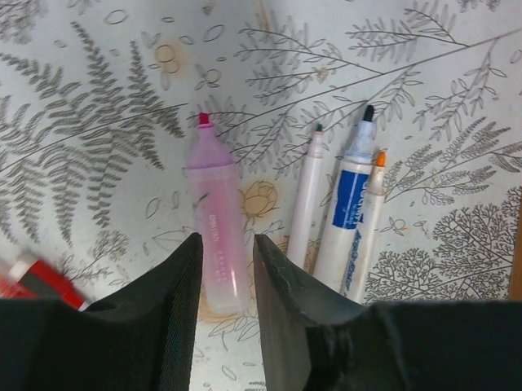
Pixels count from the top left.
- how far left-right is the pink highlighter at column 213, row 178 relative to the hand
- 0.7 centimeters to the left
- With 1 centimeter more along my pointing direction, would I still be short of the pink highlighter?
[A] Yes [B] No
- [A]
